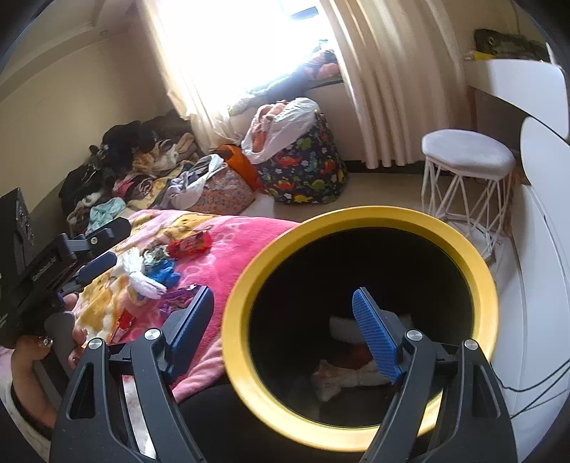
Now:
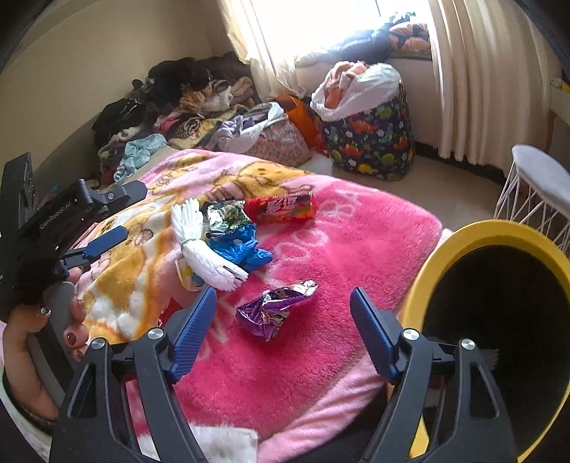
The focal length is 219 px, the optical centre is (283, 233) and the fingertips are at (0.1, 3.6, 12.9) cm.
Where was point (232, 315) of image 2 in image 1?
[158, 313]
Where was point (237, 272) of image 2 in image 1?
[160, 287]
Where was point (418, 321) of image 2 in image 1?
[242, 297]
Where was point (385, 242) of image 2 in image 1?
[248, 252]
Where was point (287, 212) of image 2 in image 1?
[192, 246]
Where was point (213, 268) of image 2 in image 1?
[145, 286]
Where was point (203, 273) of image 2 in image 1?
[139, 289]
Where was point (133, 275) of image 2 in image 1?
[104, 306]
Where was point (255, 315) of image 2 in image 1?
[167, 309]
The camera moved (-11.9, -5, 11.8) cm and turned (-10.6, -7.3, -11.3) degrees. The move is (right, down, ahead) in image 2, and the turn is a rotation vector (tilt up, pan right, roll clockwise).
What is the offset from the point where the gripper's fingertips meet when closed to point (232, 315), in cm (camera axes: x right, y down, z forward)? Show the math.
Match in image 1: (158, 313)
Lens distortion: too large to triangulate
Estimated depth ≈ 20.5 cm
Right of the camera ≈ -5.1 cm
Down from the camera ≈ 8.2 cm
Offset = (right, down, depth) - fingertips = (-5.1, 8.2, 20.5) - (0.1, 3.6, 12.9) = (-5.2, 4.6, 7.6) cm
If I closed now, would that point be between the fingertips? no
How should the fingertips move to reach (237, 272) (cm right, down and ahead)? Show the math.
Match in image 1: (160, 287)
Lens distortion: too large to triangulate
Estimated depth ≈ 20.5 cm
Right of the camera = (x - centre x) · depth / focal length = (237 - 283) · 20.5 / 219 = -4.3 cm
Down from the camera = (y - centre y) · depth / focal length = (272 - 233) · 20.5 / 219 = 3.7 cm
Offset = (right, down, depth) - fingertips = (-4.3, 3.7, 20.5) - (0.1, 3.6, 12.9) = (-4.4, 0.1, 7.6) cm
If I closed now, would that point be between the fingertips? no
